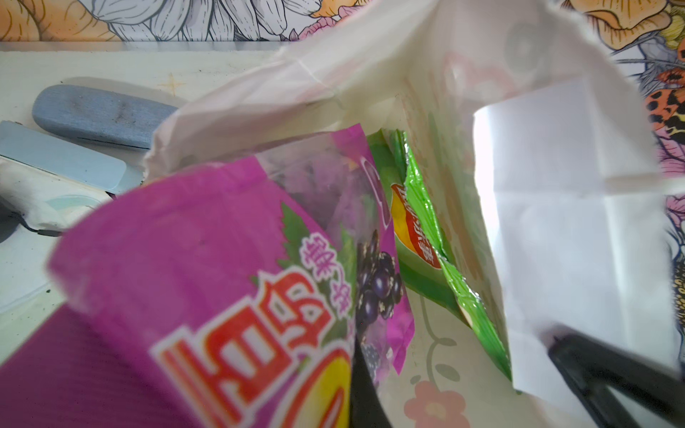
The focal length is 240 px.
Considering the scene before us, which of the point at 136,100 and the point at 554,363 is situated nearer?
the point at 554,363

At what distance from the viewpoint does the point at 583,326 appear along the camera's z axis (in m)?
0.089

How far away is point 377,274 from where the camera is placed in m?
0.115

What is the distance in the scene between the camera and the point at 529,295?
100 millimetres

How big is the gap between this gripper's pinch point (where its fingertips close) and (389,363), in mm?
50

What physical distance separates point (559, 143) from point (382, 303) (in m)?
0.090

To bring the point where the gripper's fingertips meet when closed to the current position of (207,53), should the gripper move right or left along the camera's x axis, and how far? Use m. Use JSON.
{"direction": "left", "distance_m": 0.191}

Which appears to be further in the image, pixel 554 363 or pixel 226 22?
pixel 226 22

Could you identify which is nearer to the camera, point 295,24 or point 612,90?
point 612,90

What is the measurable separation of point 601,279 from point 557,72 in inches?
2.62

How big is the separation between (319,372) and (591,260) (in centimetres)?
9.8

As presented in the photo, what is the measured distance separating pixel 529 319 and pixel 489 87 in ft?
0.299

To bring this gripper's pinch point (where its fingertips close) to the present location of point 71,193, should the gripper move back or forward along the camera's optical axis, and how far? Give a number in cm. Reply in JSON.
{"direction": "forward", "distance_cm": 19.5}

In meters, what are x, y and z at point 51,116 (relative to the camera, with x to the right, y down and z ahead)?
(-0.315, -0.094, 0.267)

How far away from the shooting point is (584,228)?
0.081 meters

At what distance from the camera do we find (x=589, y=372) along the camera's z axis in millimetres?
90

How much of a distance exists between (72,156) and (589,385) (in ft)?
1.349

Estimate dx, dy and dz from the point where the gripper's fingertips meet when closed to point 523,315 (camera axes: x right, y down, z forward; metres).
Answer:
(0.083, -0.006, 0.010)

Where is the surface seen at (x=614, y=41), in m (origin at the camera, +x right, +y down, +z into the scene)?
(0.452, -0.247, 0.387)

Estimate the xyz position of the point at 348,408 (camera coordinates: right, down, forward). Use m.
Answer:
(0.004, 0.047, 0.060)

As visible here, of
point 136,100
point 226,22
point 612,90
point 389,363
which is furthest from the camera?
point 226,22

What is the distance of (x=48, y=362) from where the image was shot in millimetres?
41

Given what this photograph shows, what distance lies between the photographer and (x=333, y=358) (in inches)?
2.51

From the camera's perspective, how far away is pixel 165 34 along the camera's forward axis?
35.8 cm

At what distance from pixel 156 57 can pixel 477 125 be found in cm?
43.7

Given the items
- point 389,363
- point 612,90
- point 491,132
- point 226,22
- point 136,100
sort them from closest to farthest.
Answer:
1. point 612,90
2. point 491,132
3. point 389,363
4. point 136,100
5. point 226,22

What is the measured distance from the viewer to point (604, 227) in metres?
0.078
